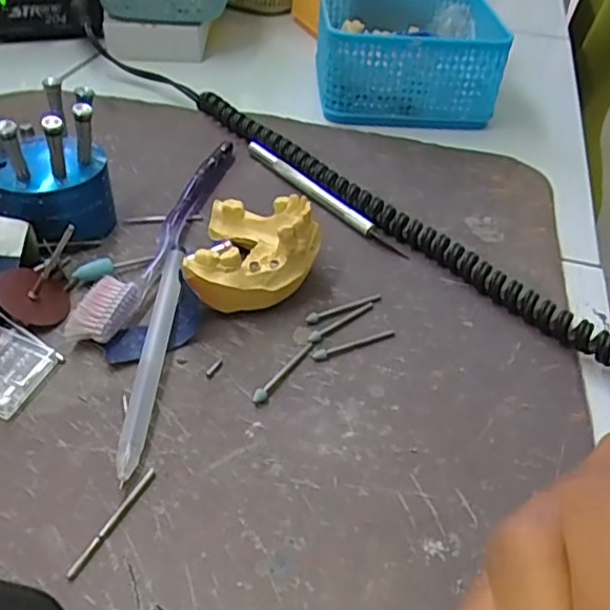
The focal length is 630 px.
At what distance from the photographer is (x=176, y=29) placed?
20.21 inches

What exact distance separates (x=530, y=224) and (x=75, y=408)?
268 mm

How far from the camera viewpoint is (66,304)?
297mm

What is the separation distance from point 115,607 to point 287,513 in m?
0.062

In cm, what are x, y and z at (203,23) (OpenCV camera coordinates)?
(-8.2, -22.7, 51.3)

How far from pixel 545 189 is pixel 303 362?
0.226 meters

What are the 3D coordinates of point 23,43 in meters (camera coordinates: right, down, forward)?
(-0.239, -0.222, 0.540)

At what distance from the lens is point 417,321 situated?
30.0 cm

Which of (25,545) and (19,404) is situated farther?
(19,404)

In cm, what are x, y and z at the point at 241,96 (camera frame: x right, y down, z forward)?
(-5.6, -18.3, 55.5)

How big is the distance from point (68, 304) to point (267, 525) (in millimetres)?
148

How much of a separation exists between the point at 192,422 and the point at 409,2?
0.420 m

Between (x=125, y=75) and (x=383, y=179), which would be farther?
(x=125, y=75)

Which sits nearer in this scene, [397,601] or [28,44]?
[397,601]

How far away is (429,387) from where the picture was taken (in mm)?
269

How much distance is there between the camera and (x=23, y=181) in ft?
0.986

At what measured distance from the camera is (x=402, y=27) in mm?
543

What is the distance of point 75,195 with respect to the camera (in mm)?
310

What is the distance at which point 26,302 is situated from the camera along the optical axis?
27.9 centimetres

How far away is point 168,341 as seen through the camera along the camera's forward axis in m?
0.274

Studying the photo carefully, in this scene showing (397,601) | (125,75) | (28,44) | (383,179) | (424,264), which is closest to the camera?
(397,601)

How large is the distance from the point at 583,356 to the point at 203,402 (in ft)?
0.556

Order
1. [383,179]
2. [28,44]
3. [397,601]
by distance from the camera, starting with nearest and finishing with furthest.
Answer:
[397,601] < [383,179] < [28,44]
